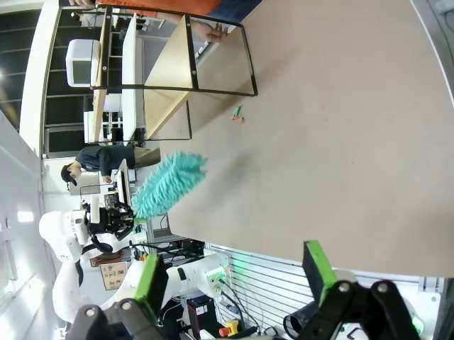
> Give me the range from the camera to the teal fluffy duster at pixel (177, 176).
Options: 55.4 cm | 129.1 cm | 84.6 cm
55.4 cm
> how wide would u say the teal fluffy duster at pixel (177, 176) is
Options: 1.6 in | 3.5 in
3.5 in
